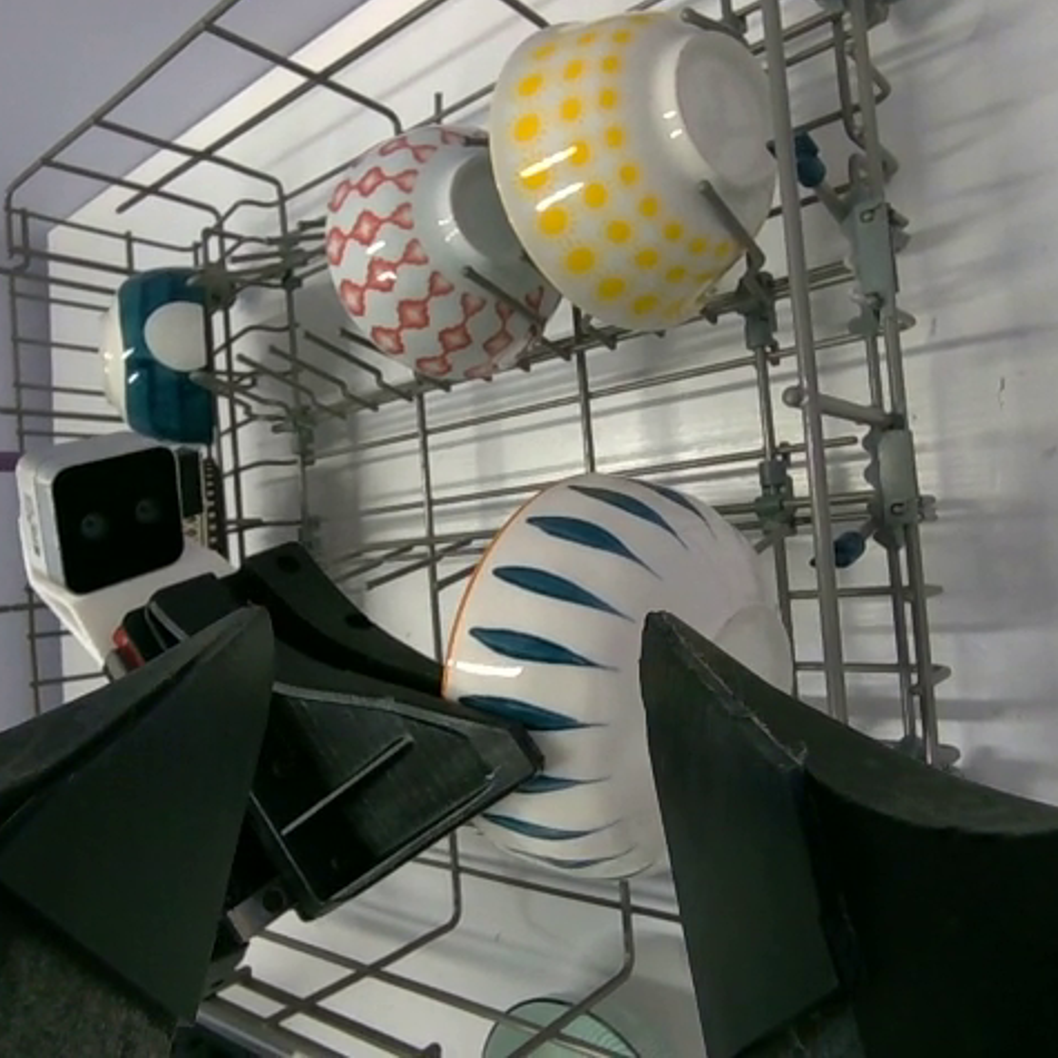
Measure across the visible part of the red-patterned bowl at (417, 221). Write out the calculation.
True size ≈ 10.6 cm
Edges: (378, 144), (486, 377)
Size in pixels = √((486 − 378)² + (377 − 144)²) = 257 px
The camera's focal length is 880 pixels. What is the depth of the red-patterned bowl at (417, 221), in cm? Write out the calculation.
Distance = focal length × true size / size in pixels = 880 × 10.6 / 257 = 36.3 cm
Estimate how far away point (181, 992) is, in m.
0.105
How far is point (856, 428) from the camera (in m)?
0.343
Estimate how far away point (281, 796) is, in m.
0.232
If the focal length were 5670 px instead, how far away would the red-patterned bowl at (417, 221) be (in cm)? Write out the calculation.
Distance = focal length × true size / size in pixels = 5670 × 10.6 / 257 = 233.9 cm
